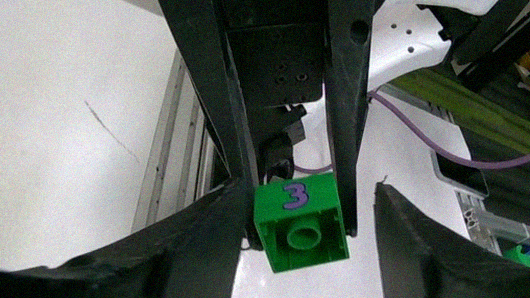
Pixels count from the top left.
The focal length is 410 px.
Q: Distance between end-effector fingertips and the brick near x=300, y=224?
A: 12 millimetres
